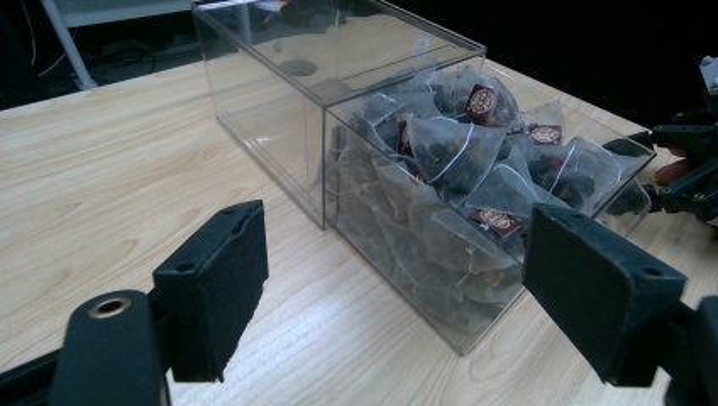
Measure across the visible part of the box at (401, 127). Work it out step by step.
Real size ≈ 18.6 cm
Edge pixels: (316, 222), (477, 44)
Size in pixels = sqrt((477 - 316)^2 + (222 - 44)^2) = 240 px
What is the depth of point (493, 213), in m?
0.182
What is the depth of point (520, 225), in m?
0.180
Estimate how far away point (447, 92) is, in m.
0.266
